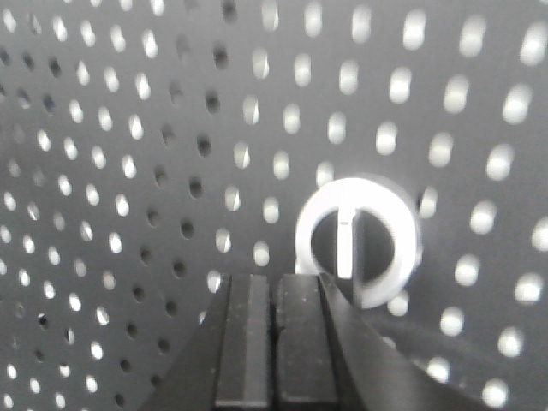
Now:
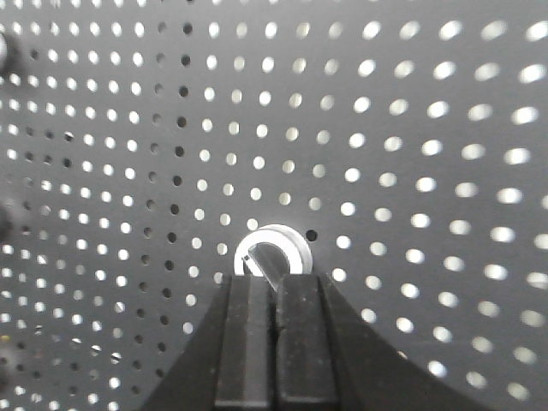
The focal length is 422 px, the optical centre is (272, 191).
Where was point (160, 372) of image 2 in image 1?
[159, 375]
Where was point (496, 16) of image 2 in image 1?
out of view
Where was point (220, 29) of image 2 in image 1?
out of view
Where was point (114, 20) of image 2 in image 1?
out of view
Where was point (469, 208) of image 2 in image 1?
out of view
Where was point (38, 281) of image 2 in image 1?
[1, 234]
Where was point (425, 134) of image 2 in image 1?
out of view
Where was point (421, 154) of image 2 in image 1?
out of view
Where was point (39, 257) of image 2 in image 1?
[5, 202]
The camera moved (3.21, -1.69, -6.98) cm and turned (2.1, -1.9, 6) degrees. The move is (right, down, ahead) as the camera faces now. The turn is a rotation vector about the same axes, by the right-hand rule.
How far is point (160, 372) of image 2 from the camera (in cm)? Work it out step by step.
In image 1: (159, 375)
Lens distortion: small
Without the rotation = (159, 375) rotated by (-2.1, 1.9, -6) degrees = (193, 402)
Parallax in x = 193 − 160 = 33 px
Pixels from centre = 193 − 272 = -79 px
Depth = (focal length × move right − pixels from centre × move ahead) ÷ parallax = (422 × 3.21 − (-79) × (-6.98)) ÷ 33 = (1354.62 − 551.42) ÷ 33 = 803.2 ÷ 33 = 24.3 cm
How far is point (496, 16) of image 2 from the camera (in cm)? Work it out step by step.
In image 1: out of view, so can't triangulate
Depth ≈ 17.1 cm
